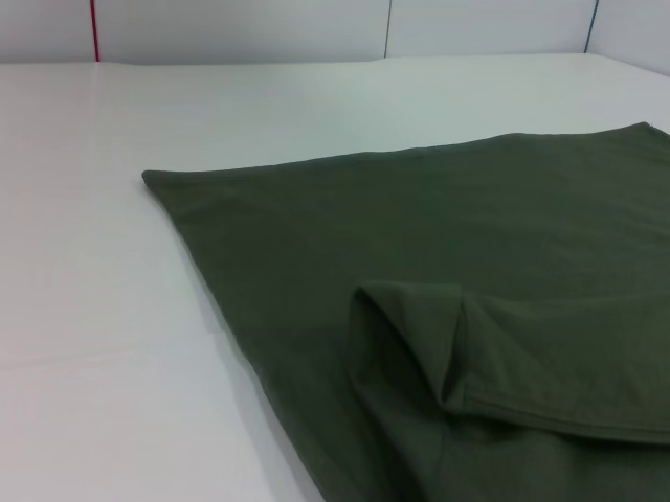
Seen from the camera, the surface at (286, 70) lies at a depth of 33 in.
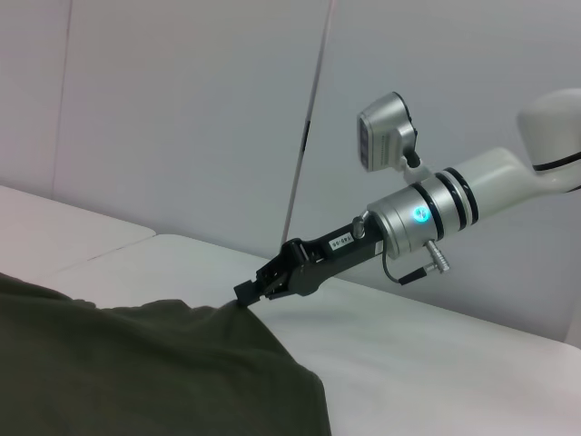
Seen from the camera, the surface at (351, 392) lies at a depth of 18 in.
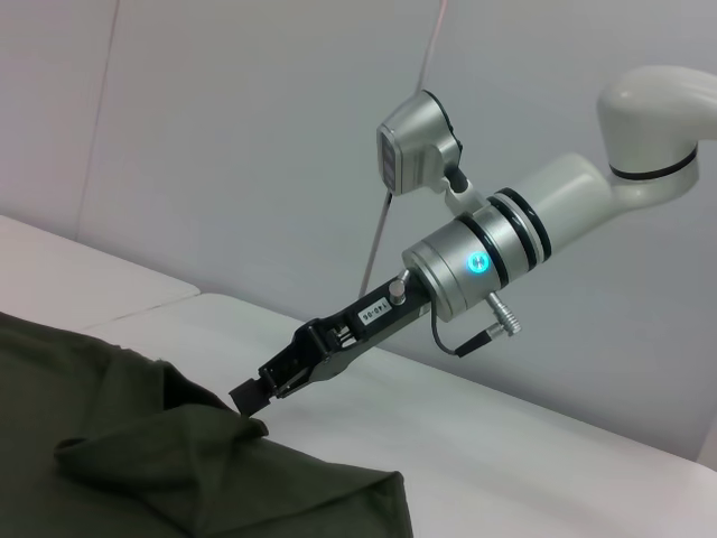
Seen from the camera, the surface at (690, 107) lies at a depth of 16 in.
